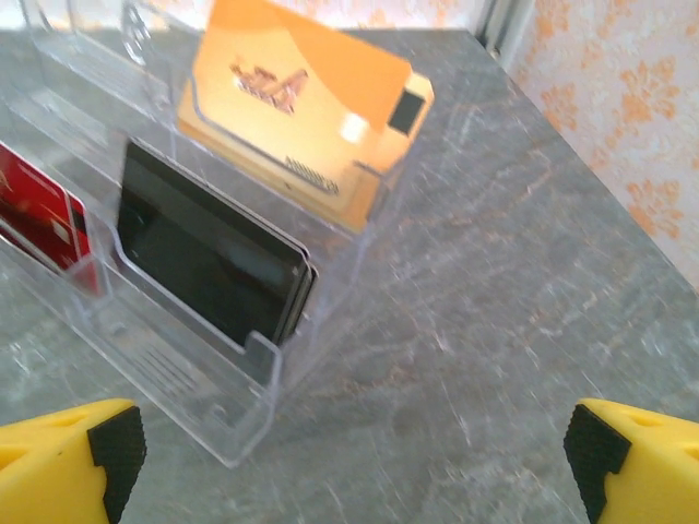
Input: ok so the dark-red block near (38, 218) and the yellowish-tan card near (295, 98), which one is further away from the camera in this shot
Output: The dark-red block.
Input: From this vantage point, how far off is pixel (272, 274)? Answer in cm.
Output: About 14.2 cm.
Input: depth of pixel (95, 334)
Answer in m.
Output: About 0.190 m.
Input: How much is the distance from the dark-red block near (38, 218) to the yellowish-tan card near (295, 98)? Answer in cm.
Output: About 13.2 cm.
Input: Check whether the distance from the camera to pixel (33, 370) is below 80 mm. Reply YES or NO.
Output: NO.
